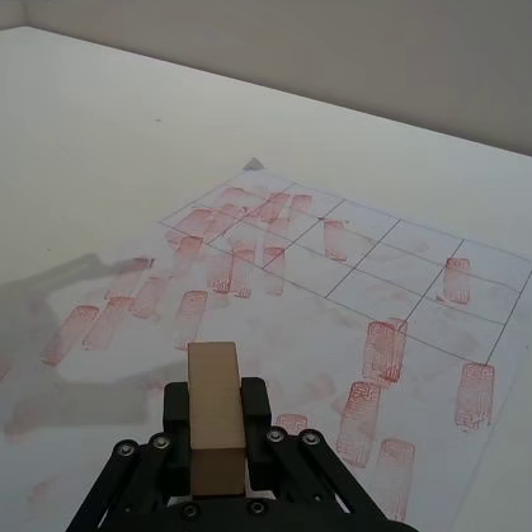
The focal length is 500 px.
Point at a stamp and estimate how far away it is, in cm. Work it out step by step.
Pixel: (216, 412)
Edge pixels: (189, 420), (243, 418)
Size in pixels = √((243 - 189)² + (420 - 418)²) = 54 px
Real size ≈ 1.7 cm
Distance = focal length · real size / size in pixels = 500 · 1.7 / 54 = 15.7 cm
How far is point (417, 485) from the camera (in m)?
0.18
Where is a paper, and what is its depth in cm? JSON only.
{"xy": [292, 271], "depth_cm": 27.4}
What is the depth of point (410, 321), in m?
0.24
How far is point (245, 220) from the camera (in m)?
0.32
